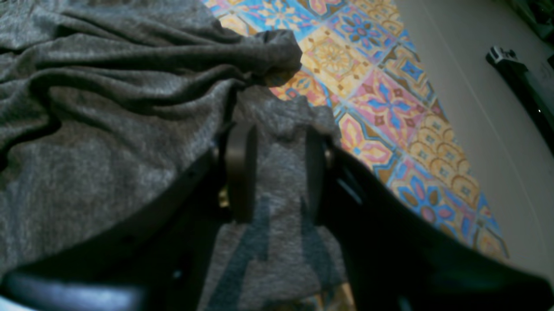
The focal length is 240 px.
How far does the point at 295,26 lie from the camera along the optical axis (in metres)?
0.306

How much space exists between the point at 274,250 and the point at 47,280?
14.3 centimetres

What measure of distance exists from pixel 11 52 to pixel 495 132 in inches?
20.82

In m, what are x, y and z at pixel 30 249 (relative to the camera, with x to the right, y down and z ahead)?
(-0.140, 0.053, 0.132)

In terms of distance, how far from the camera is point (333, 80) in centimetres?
27.8

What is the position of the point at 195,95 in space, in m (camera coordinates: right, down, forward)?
(-0.065, -0.049, 0.189)

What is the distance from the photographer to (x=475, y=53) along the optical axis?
0.411 metres

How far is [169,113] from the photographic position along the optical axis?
0.179 metres

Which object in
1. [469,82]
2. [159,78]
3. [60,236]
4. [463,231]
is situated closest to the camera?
[60,236]

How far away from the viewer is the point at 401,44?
35.5cm

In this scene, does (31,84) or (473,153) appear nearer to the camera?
(31,84)

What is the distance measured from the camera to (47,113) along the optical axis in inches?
6.21

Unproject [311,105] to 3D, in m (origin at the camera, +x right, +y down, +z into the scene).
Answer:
(0.037, -0.054, 0.252)

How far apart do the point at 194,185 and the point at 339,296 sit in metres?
0.155

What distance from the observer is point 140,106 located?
0.173 metres

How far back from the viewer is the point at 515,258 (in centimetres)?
23.5

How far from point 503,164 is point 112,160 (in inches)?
16.55

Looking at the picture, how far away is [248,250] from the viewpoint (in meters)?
0.166

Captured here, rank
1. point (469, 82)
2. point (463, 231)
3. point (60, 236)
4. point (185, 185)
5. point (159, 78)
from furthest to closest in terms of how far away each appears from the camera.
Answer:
point (469, 82) → point (463, 231) → point (159, 78) → point (60, 236) → point (185, 185)

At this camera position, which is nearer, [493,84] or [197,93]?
[197,93]

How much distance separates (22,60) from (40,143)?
6.9 cm

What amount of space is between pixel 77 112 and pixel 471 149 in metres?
0.398

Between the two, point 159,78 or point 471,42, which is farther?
point 471,42
